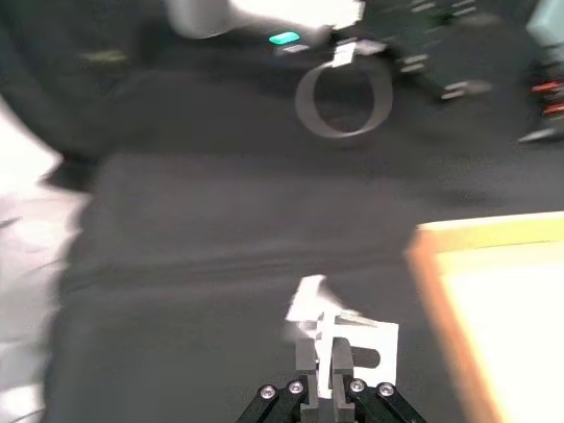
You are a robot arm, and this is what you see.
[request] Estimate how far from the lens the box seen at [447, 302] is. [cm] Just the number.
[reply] 29.2
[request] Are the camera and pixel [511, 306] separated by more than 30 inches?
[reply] No.
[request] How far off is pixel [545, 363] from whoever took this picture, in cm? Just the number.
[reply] 30.1
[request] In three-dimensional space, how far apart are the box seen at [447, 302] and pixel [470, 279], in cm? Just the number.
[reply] 6.3
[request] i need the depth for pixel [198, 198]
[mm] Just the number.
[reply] 373
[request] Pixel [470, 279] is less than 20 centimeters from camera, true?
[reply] No.
